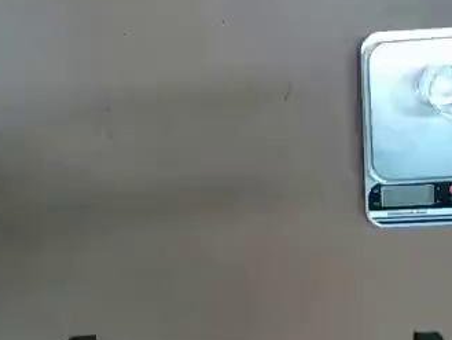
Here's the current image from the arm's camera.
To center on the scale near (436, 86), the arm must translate right.
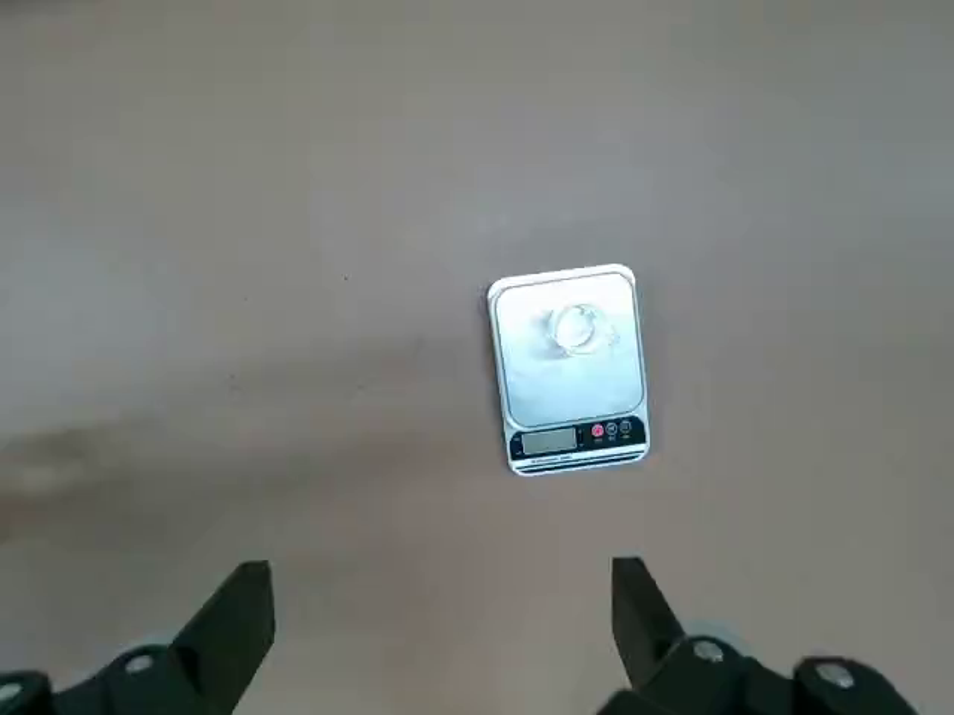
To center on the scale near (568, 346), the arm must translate right.
